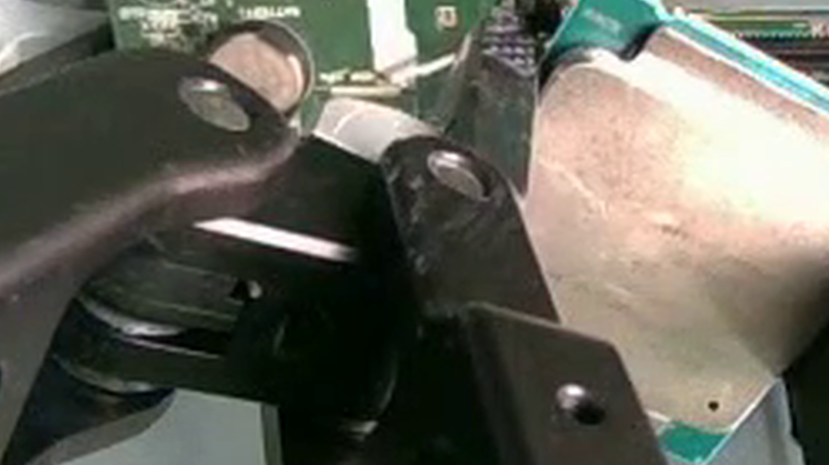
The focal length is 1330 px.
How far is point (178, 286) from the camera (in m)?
0.106
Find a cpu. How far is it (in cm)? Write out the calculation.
Position in the image: (706, 219)
Edge pixels: (540, 65), (826, 317)
Apparent span = √((826 - 540)² + (317 - 65)²) = 381 px
Real span ≈ 4.2 cm
Distance from the camera = focal length · real span / apparent span = 1330 · 4.2 / 381 = 14.7 cm
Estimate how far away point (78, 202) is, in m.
0.090
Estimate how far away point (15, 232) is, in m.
0.085
